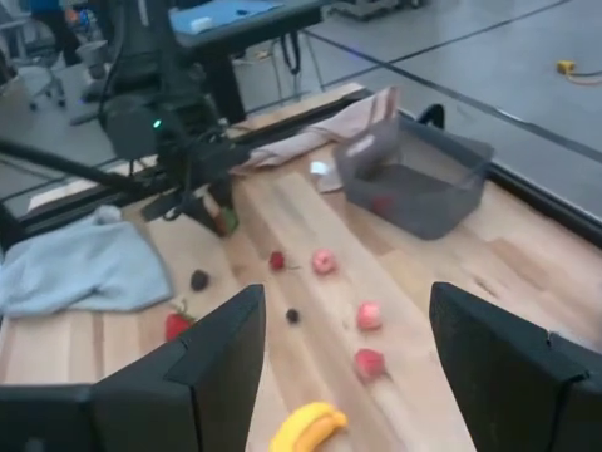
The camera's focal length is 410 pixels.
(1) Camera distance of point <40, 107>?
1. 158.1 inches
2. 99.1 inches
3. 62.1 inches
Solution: 1
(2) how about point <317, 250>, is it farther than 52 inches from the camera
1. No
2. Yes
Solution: 1
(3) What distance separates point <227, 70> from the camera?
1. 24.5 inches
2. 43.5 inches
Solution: 2
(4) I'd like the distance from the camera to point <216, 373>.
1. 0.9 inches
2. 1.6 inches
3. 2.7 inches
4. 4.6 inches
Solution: 3
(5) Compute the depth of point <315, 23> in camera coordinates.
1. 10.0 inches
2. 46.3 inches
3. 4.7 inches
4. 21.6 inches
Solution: 2
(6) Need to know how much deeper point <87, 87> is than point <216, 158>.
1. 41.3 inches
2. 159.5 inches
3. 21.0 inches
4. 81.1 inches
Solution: 3
